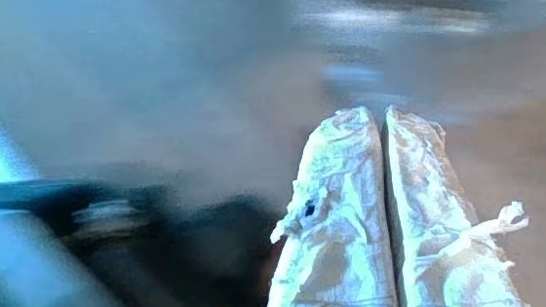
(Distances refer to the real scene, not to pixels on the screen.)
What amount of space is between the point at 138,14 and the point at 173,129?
0.13m

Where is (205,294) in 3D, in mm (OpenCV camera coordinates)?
(-57, 120, 536)

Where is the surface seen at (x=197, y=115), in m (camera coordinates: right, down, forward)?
(-0.084, -0.042, 0.718)

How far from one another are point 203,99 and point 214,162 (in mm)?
72

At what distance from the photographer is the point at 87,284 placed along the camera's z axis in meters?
0.49

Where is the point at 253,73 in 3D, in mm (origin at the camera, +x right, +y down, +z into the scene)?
(-20, -83, 664)

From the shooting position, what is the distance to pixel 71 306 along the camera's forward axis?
0.50m

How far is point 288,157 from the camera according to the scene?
2.193 ft

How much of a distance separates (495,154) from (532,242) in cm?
8.7

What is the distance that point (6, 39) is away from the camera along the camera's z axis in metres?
0.84

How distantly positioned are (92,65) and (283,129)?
10.55 inches

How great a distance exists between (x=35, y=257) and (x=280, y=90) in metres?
0.28

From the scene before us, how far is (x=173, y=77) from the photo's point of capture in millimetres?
720

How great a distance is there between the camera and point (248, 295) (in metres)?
0.56

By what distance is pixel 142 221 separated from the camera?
1.833 ft

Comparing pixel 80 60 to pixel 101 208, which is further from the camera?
pixel 80 60

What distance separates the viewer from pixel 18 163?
89.3 cm

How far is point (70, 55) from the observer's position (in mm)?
791

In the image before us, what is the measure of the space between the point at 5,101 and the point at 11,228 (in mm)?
409
